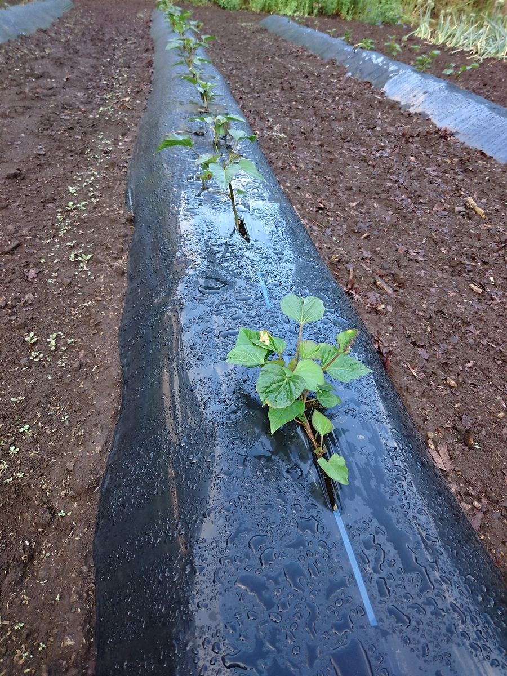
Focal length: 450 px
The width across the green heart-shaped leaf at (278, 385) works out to 6 centimetres.
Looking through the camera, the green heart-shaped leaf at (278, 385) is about 65 centimetres away.
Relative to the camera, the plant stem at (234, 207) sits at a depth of 115 centimetres.
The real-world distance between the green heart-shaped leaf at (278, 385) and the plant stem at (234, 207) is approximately 65 centimetres.
